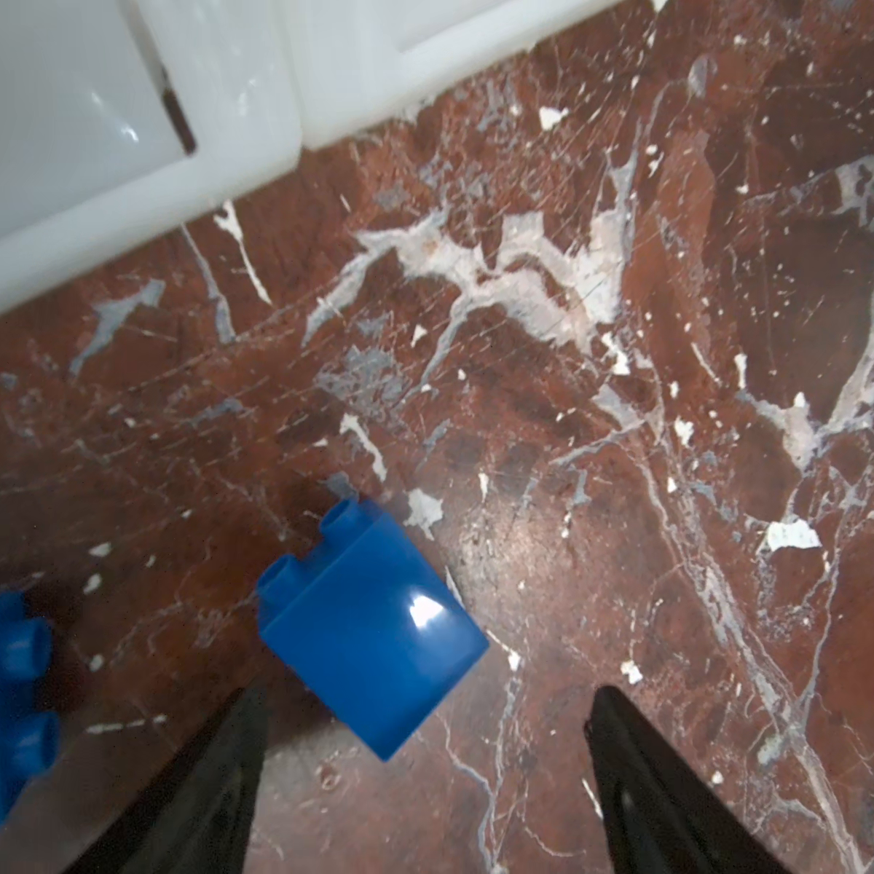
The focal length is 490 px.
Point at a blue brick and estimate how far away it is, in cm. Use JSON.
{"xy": [373, 628], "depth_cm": 9.8}
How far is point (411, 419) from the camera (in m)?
0.114
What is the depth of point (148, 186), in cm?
6.4
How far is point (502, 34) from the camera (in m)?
0.080
